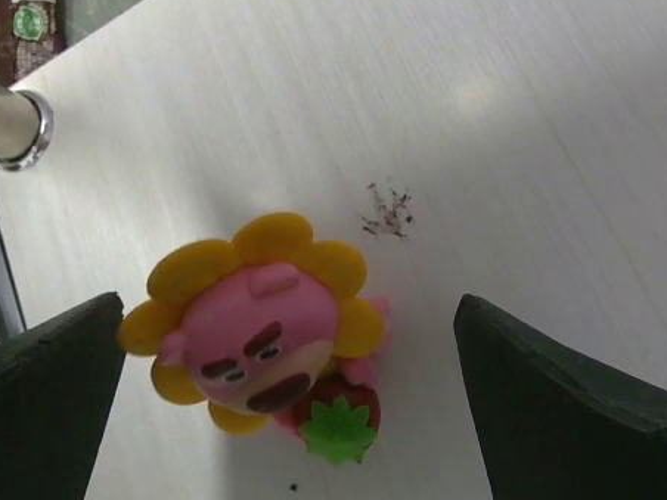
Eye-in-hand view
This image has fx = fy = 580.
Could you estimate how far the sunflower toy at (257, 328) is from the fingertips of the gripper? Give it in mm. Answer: approx 32 mm
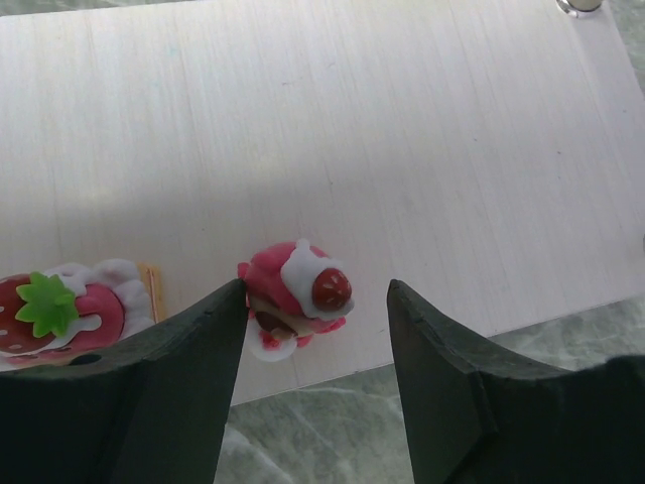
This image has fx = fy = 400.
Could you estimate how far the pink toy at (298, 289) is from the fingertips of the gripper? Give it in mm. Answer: approx 19 mm
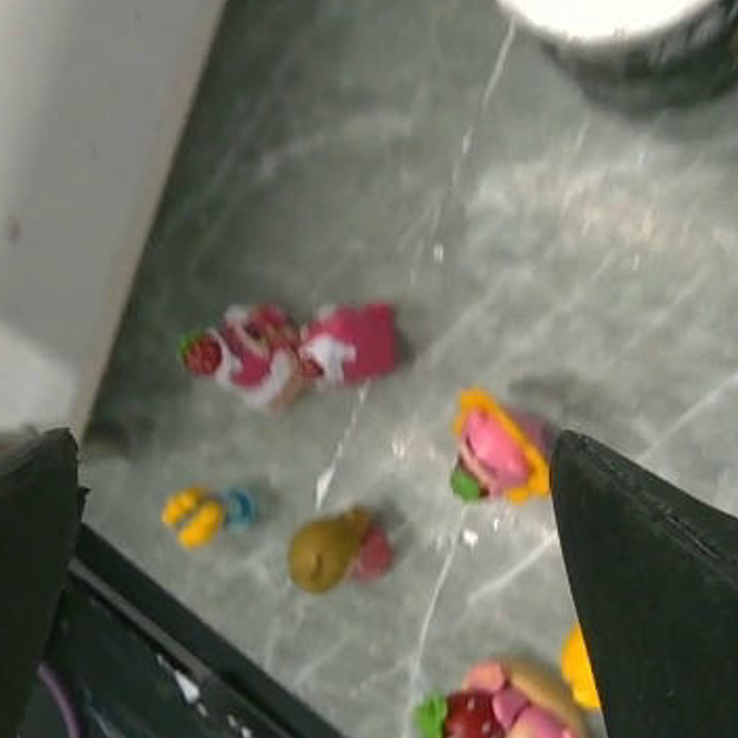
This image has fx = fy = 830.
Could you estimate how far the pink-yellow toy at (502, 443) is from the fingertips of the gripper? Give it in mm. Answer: approx 209 mm
